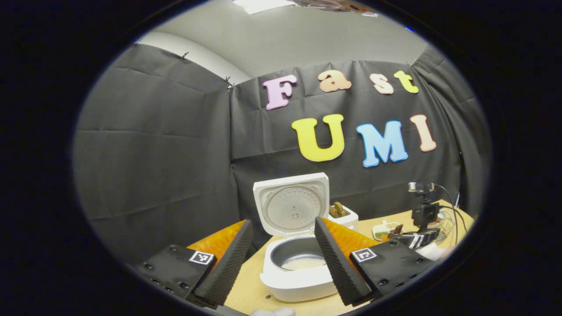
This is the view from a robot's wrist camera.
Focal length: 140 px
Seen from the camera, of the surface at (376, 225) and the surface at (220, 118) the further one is the surface at (220, 118).
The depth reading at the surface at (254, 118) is 108.3 centimeters.
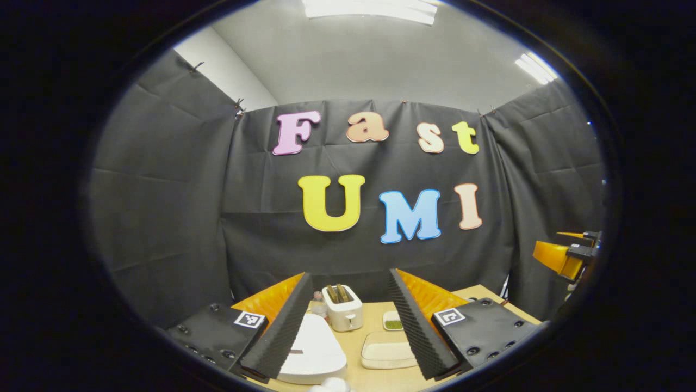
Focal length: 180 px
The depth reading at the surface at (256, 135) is 100.4 centimeters.
